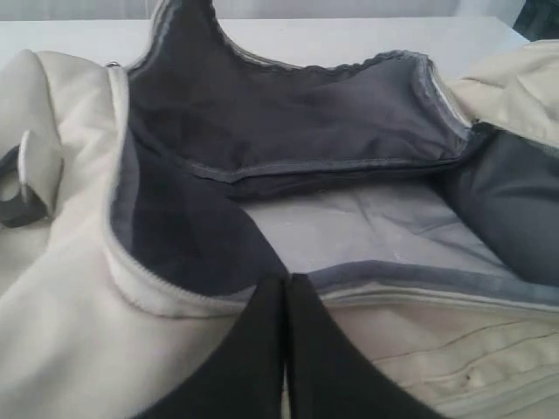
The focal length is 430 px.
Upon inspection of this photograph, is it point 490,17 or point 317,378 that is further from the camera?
point 490,17

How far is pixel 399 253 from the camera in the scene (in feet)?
1.038

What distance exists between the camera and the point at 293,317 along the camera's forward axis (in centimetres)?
9.1

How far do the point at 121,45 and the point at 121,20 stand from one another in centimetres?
8.9

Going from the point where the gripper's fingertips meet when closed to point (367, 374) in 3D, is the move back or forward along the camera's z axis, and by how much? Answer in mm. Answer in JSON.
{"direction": "back", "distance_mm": 48}

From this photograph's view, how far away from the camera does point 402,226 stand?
33.7cm

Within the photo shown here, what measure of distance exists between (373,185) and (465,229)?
0.080 m

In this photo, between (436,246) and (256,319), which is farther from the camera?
(436,246)

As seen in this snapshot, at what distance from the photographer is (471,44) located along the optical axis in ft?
2.384

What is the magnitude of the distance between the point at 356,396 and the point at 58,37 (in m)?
0.674

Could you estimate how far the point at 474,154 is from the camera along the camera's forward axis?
0.325 meters

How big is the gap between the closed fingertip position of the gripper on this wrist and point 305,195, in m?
0.237

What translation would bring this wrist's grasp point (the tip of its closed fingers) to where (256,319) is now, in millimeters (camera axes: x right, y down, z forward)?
(-6, -5, -30)

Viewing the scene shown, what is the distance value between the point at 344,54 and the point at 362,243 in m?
0.399

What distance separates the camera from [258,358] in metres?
0.076

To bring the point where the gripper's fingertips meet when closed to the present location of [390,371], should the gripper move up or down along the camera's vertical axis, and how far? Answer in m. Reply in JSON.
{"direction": "down", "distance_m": 0.048}

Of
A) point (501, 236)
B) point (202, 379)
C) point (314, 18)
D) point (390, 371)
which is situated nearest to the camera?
point (202, 379)

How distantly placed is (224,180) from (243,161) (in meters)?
0.023

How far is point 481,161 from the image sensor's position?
0.320 meters

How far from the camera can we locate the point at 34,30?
0.613 meters

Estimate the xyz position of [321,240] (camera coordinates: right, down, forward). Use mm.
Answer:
(33, 38, 320)

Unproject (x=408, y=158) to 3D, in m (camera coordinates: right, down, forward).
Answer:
(0.104, -0.025, 0.342)

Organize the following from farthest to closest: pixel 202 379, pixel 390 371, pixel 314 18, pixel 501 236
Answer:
pixel 314 18 → pixel 501 236 → pixel 390 371 → pixel 202 379

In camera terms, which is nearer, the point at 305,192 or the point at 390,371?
the point at 390,371

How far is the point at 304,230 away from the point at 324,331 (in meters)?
0.242

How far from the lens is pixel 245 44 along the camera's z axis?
623mm

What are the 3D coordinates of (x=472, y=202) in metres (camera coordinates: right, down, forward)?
(0.148, 0.010, 0.330)
